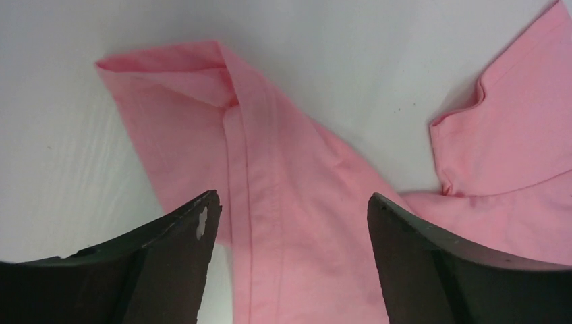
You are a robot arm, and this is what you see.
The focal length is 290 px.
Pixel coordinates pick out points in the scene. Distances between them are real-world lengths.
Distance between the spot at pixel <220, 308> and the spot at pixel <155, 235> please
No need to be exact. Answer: about 17 cm
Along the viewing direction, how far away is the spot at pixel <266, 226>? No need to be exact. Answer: about 23 cm
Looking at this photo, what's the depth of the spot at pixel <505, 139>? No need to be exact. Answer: about 27 cm
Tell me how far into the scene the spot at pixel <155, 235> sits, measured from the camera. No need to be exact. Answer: about 9 cm
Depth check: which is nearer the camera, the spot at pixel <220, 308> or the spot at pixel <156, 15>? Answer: the spot at pixel <156, 15>
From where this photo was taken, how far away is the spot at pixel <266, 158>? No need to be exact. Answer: about 21 cm
